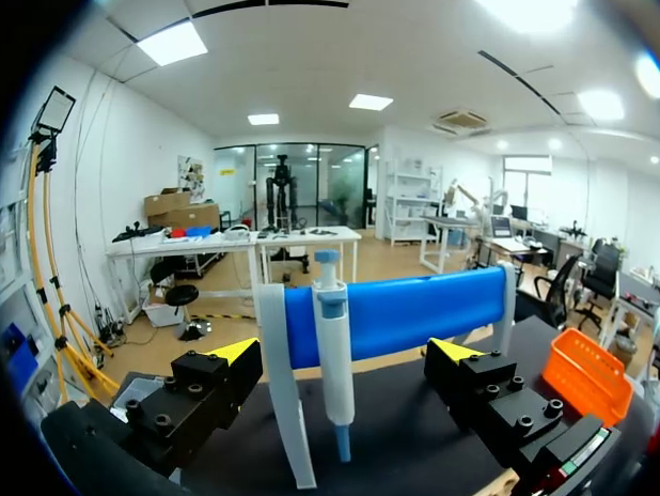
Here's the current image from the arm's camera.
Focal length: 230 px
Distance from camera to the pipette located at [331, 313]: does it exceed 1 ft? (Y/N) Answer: N
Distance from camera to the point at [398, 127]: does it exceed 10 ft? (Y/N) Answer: Y
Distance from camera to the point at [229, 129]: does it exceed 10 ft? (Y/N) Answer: Y
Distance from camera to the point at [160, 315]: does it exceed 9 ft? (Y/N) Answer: N
